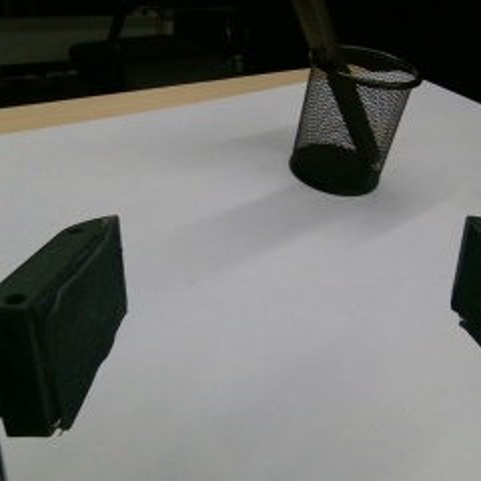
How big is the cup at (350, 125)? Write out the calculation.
True size ≈ 12.9 cm
Opposite edges: (334, 194), (370, 48)
Apparent size = √((370 − 334)² + (194 − 48)²) = 150 px
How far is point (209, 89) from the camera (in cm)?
57.2
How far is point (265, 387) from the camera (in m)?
0.217
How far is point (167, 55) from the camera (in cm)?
123.0
